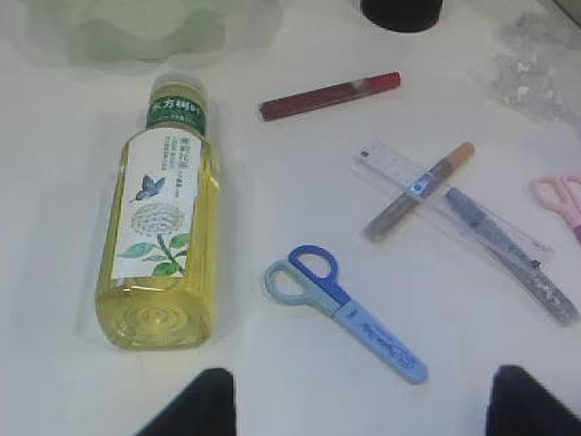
**The arm nudges the scissors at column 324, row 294 directly toward the bottle at column 155, row 295. In which image direction does the scissors move, right or left?**
Left

**Which side of the frame, left or right, would you cut away to lose the bottle at column 155, row 295 while keeping the scissors?**
Left

